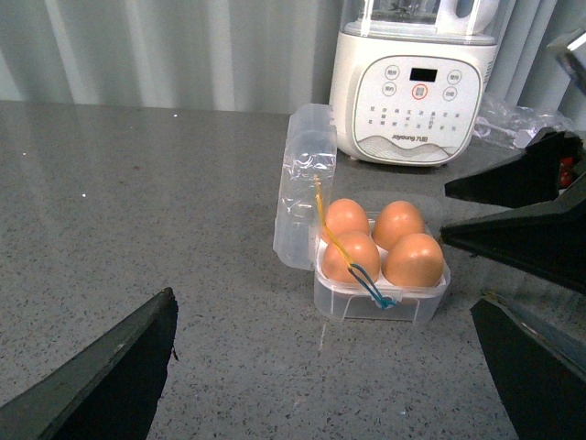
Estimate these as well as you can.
> which way to nudge the arm for the box at (x=355, y=303), left or right
Tell me briefly.
Confirmed: right.
> how far till the fingertips are even with the white kitchen machine at (x=417, y=92)
Report lengths in inches. Tell me briefly.
That'd be 15.5 inches.
> Gripper frame: the box at (x=355, y=303)'s up/down offset from the tool axis in inches? Tell me briefly.
Moving 4.5 inches down aligns it.
> How far does the box at (x=355, y=303) lie from the point of view of this shot in inches? Tell me briefly.
Estimated at 10.5 inches.
> Right or left: which way to slide the gripper toward the white kitchen machine at (x=417, y=92)? Tell me briefly.
My answer: right.
